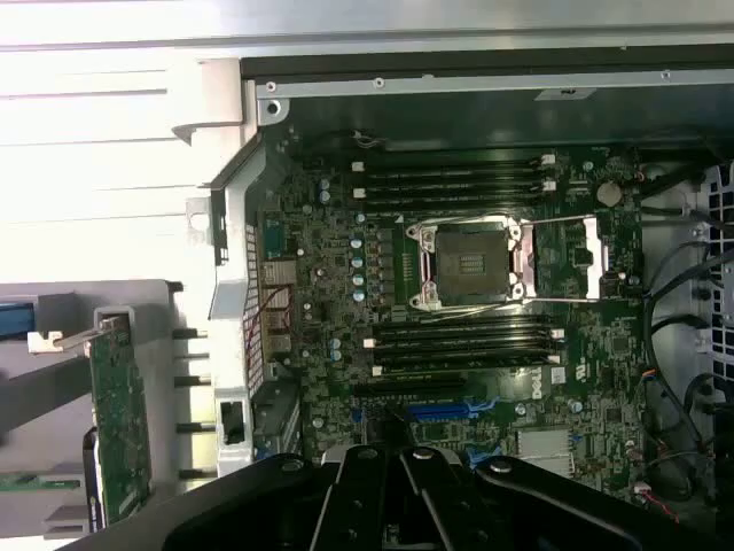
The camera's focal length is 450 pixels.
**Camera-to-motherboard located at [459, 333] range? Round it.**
about 36 centimeters

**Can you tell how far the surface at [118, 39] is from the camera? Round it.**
about 37 centimeters

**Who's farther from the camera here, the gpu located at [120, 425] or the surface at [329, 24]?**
the surface at [329, 24]

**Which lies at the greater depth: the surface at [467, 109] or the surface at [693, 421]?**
the surface at [693, 421]

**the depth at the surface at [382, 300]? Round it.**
about 36 centimeters

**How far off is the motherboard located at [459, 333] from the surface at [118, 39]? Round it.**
about 37 centimeters

